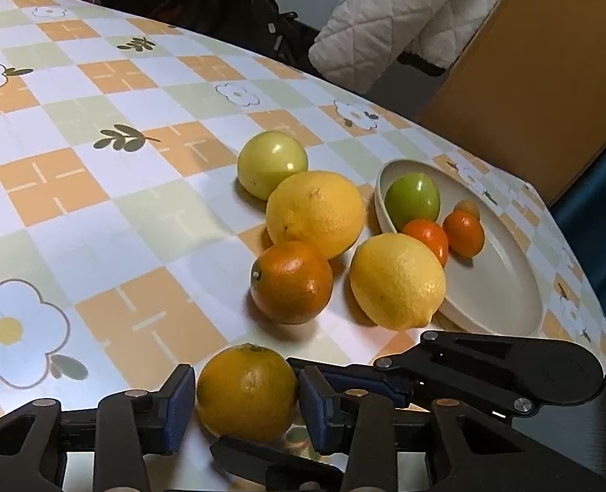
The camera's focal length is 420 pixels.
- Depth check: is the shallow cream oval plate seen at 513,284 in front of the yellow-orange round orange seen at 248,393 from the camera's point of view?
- no
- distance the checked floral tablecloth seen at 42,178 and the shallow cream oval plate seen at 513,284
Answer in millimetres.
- In the real scene, the checked floral tablecloth seen at 42,178 and the shallow cream oval plate seen at 513,284 are separated by 399 millimetres, point to point.
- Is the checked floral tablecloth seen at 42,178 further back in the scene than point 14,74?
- no
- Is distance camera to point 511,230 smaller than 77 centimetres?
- yes
